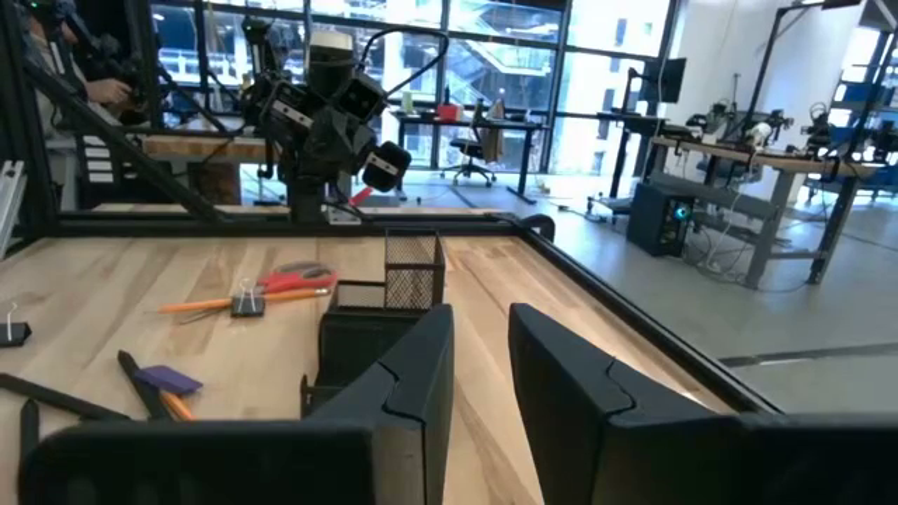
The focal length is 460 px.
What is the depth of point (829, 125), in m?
2.96
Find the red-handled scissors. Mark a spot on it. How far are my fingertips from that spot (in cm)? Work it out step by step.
Where the fingertips would meet: at (491, 329), depth ~ 10.9 cm
Red-handled scissors: at (306, 274), depth ~ 59.1 cm
Forward = object depth - fingertip depth = 59.1 - 10.9 = 48.2 cm
Right of the fingertips ~ -19.1 cm
Down from the fingertips ~ 1.1 cm
Distance = sqrt(forward**2 + right**2 + down**2) = sqrt(48.2**2 + (-19.1)**2 + 1.1**2) = 51.9 cm
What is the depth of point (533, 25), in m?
4.29
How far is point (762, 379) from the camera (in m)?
1.97
